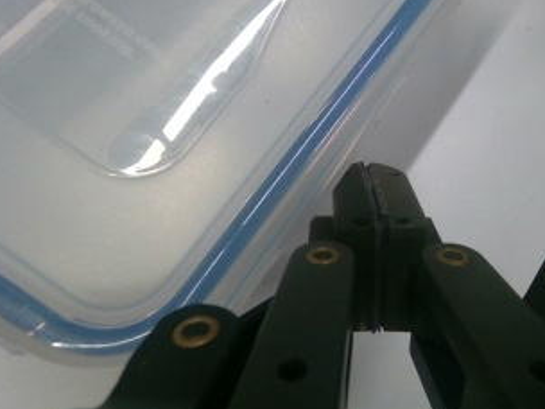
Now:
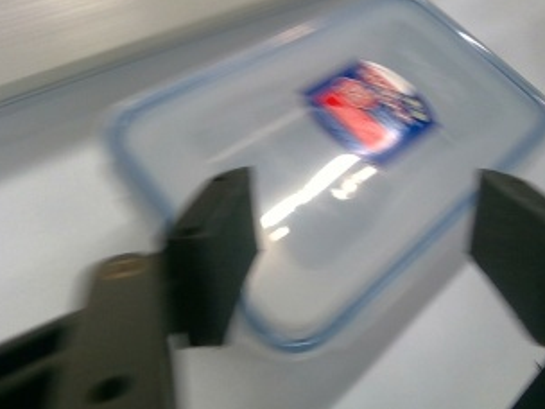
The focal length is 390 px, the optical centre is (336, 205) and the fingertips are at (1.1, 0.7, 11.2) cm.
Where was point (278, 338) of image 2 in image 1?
[75, 333]
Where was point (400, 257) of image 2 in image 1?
[316, 112]
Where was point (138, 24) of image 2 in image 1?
out of view
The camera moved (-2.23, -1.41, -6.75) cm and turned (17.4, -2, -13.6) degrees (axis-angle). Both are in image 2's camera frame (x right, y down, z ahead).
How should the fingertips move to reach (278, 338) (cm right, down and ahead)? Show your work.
Match in image 1: (75, 333)
Lens distortion: small
With the camera's turn undone = (75, 333) rotated by (-17.4, 2, 13.6) degrees = (22, 400)
Disparity in x = 22 - 278 = -256 px
Pixels from centre = 22 - 336 = -314 px
Depth = (focal length × move right - pixels from centre × move ahead) / disparity = (390 × (-2.23) - (-314) × (-6.75)) / (-256) = (-869.7 - 2119.5) / (-256) = -2989.2 / (-256) = 11.7 cm
Right of the camera = (x - centre x) × depth / focal length = (278 - 336) × 11.7 / 390 = -1.7 cm
Down from the camera = (y - centre y) × depth / focal length = (338 - 205) × 11.7 / 390 = 4.0 cm
Offset = (right, down, depth) - fingertips = (-1.7, 4.0, 11.7) - (1.1, 0.7, 11.2) = (-2.8, 3.3, 0.5) cm
Would closing now pinch that exact spot? no
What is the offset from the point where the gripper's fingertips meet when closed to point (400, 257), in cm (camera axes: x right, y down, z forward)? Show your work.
Match in image 1: (316, 112)
Lens distortion: small
With the camera's turn undone = (316, 112) rotated by (-17.4, 2, 13.6) degrees = (338, 231)
Disparity in x = 338 - 400 = -62 px
Pixels from centre = 338 - 336 = 2 px
Depth = (focal length × move right - pixels from centre × move ahead) / disparity = (390 × (-2.23) - 2 × (-6.75)) / (-62) = (-869.7 - (-13.5)) / (-62) = -856.2 / (-62) = 13.8 cm
Right of the camera = (x - centre x) × depth / focal length = (400 - 336) × 13.8 / 390 = 2.3 cm
Down from the camera = (y - centre y) × depth / focal length = (257 - 205) × 13.8 / 390 = 1.8 cm
Offset = (right, down, depth) - fingertips = (2.3, 1.8, 13.8) - (1.1, 0.7, 11.2) = (1.2, 1.1, 2.6) cm
Would closing now pinch that exact spot? no
